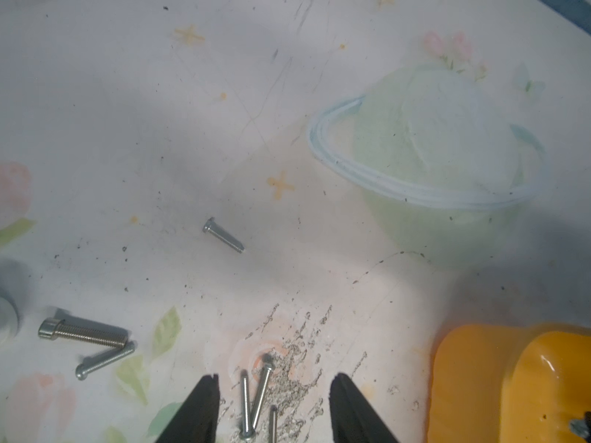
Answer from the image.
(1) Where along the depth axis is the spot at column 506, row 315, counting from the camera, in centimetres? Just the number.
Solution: 25.3
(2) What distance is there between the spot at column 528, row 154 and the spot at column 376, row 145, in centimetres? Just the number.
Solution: 18.6
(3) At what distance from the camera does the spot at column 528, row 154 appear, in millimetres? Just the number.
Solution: 297
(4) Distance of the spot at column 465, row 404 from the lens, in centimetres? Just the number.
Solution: 17.7
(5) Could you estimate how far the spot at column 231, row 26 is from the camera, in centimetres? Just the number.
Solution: 21.5
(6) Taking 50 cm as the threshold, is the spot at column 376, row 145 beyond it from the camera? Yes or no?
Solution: no
